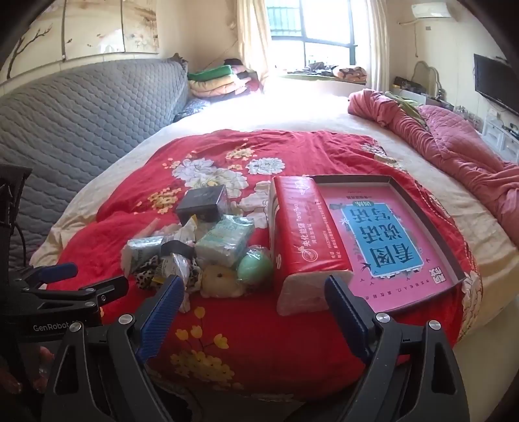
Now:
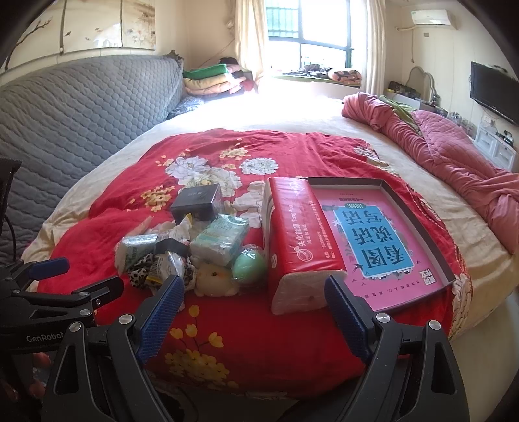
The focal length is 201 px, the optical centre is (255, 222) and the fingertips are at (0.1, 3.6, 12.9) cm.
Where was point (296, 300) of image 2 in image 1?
[302, 301]
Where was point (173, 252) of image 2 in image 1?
[177, 254]
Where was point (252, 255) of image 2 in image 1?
[257, 256]
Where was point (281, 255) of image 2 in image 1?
[285, 255]
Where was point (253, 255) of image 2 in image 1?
[259, 255]
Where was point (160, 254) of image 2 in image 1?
[165, 256]
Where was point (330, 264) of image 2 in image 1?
[335, 264]
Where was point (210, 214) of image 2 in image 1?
[215, 215]
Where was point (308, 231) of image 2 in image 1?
[313, 230]
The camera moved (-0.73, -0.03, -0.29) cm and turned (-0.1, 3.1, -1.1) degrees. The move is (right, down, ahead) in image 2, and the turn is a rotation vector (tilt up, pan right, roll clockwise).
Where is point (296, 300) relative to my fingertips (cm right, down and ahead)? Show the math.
In image 1: (302, 301)
Lens distortion: small
With the camera's turn undone = (302, 301) rotated by (0.1, -3.1, 1.1) degrees = (289, 301)
Shift in x = 289 - 296 = -7 px, too small to triangulate
Depth by eye ≈ 21.2 cm
Right of the camera ≈ 4.6 cm
Down from the camera ≈ 8.9 cm
From the fingertips = (right, down, depth) - fingertips = (4.6, 8.9, 21.2) - (0.1, 3.6, 12.9) = (4.5, 5.3, 8.3) cm
Would closing now pinch that exact spot? no
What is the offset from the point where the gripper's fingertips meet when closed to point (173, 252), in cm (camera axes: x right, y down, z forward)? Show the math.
In image 1: (177, 254)
Lens distortion: small
With the camera's turn undone = (177, 254) rotated by (0.1, -3.1, 1.1) degrees = (164, 253)
Shift in x = 164 - 173 = -9 px, too small to triangulate
Depth by eye ≈ 23.0 cm
Right of the camera ≈ -10.1 cm
Down from the camera ≈ 3.7 cm
From the fingertips = (right, down, depth) - fingertips = (-10.1, 3.7, 23.0) - (0.1, 3.6, 12.9) = (-10.2, 0.1, 10.1) cm
Would closing now pinch that exact spot? no
